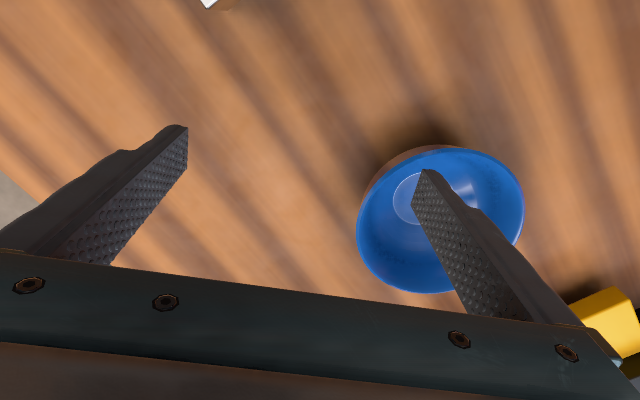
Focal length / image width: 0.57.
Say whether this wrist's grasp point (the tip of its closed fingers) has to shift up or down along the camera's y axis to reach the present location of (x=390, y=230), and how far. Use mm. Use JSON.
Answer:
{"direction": "down", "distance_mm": 41}

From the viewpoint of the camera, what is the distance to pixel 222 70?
0.796 feet

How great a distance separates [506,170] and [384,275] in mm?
104

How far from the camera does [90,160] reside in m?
0.268

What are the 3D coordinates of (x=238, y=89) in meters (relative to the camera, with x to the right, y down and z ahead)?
(-0.055, -0.074, 0.248)

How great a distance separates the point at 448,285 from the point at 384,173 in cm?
10.2

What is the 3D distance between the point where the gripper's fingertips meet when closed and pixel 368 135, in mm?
77

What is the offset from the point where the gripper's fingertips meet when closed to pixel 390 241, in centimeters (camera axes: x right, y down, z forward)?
(6.2, 5.0, 7.7)

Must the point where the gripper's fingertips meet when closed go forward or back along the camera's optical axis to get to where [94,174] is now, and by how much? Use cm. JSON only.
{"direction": "back", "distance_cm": 7.7}

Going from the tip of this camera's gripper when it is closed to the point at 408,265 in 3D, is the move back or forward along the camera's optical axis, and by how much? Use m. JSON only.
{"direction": "forward", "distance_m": 0.072}

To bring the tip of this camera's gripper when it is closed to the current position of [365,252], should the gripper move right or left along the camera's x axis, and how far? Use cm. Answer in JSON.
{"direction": "right", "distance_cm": 3.9}

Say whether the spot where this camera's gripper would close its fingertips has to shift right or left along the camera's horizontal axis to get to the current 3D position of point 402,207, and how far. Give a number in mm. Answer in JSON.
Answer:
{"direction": "right", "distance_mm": 71}

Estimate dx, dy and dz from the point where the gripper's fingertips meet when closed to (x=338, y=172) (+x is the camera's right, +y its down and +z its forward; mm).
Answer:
(22, -3, 69)

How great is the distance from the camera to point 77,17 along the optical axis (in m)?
0.227

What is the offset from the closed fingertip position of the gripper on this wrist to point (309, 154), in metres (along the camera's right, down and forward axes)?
(0.000, -0.015, 0.062)

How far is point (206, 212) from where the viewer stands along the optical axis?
289 millimetres

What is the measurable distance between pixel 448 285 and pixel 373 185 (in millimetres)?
99

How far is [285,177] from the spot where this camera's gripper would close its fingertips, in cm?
7.2

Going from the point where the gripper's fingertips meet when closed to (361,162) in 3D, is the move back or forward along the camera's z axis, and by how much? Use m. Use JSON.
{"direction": "forward", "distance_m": 0.066}

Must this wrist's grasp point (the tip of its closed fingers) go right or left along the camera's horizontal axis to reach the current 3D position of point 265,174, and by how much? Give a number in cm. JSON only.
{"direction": "left", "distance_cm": 3.3}
